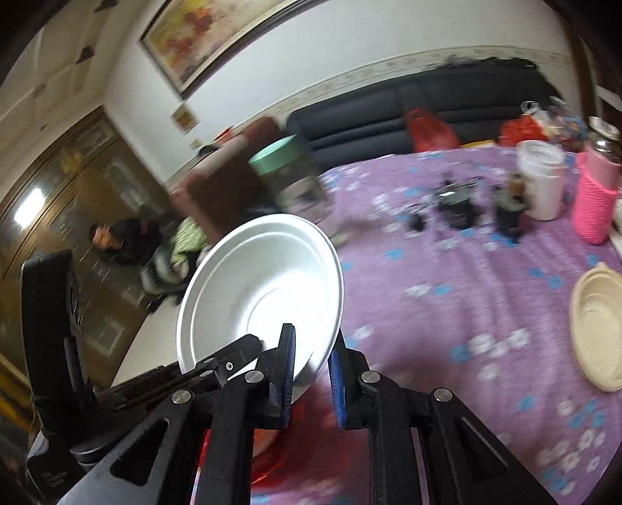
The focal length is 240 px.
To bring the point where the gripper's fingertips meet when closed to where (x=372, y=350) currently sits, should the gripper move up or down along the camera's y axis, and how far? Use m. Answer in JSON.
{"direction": "down", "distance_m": 0.065}

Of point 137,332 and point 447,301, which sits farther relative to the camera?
point 137,332

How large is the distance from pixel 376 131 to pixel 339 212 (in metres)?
1.01

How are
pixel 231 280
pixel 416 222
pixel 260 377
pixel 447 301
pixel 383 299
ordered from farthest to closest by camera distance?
1. pixel 416 222
2. pixel 383 299
3. pixel 447 301
4. pixel 231 280
5. pixel 260 377

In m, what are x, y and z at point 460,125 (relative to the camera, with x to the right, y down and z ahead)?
(0.799, -0.744, 0.888)

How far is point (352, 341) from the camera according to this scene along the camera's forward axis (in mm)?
293

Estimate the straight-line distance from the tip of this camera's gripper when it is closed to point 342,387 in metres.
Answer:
0.06

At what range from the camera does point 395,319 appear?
0.929 ft

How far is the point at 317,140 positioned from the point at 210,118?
3.925ft

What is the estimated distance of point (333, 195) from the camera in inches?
21.63

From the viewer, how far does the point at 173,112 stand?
1.80 m

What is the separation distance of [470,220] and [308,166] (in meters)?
0.27

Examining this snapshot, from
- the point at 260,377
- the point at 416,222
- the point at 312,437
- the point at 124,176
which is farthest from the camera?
the point at 124,176

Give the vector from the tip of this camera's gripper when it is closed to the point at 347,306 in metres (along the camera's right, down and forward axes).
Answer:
(0.056, 0.019, 0.205)

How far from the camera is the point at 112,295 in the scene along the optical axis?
2.20m

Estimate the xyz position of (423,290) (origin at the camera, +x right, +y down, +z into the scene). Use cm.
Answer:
(15.3, 3.0, 28.9)

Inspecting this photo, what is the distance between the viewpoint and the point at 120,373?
2.02m

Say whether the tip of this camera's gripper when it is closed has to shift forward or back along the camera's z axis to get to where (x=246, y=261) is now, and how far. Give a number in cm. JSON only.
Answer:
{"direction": "forward", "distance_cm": 5.3}

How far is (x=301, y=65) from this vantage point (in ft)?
3.92

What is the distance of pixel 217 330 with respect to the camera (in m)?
0.18

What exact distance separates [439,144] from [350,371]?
0.93 meters

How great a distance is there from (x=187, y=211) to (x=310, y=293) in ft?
4.38

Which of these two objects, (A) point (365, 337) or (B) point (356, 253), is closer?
(A) point (365, 337)

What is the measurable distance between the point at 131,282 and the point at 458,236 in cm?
326.6

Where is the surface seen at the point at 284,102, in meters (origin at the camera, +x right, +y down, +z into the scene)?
(-0.171, -1.246, 1.485)

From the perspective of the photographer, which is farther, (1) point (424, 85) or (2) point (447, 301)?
(1) point (424, 85)

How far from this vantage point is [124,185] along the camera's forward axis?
2295mm
